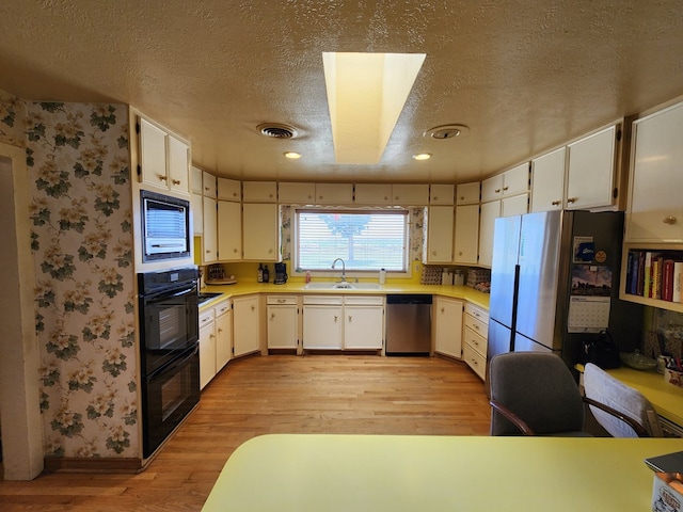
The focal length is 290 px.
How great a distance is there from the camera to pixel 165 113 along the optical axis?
183cm

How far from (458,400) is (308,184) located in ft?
9.58

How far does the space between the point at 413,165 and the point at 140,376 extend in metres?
2.83

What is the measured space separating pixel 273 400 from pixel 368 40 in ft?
9.05

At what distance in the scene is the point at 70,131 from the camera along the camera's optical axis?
5.66ft

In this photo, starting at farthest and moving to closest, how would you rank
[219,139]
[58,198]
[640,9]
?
1. [219,139]
2. [58,198]
3. [640,9]

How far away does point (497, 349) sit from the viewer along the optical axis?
254 centimetres

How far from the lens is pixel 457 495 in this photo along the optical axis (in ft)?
2.67

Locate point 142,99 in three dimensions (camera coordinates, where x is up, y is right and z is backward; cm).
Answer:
(88, -112, -166)

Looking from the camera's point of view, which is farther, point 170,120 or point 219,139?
point 219,139

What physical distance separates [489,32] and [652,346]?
2129 millimetres

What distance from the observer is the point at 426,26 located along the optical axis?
1.06 metres

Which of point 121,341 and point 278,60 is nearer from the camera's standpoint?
point 278,60

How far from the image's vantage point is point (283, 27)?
3.53 feet

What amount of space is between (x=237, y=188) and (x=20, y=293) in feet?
7.68

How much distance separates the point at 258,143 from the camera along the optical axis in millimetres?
2350

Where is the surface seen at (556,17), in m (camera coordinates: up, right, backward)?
(0.82, 0.74, -1.02)

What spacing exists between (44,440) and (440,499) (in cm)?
238

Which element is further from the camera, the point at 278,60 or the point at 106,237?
the point at 106,237

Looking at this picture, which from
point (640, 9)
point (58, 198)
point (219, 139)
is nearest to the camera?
point (640, 9)

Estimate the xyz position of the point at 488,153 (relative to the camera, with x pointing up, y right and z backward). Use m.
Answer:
(0.89, 1.27, -2.56)

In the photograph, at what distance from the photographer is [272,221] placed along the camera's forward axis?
377 centimetres

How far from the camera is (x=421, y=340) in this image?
3.70 meters
